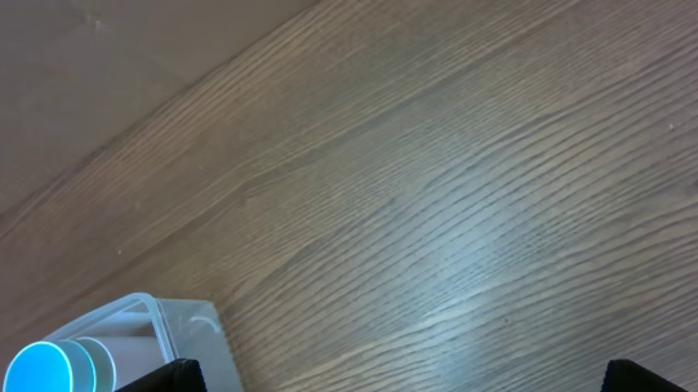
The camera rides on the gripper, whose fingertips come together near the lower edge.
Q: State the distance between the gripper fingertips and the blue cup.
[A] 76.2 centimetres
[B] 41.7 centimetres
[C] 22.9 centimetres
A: B
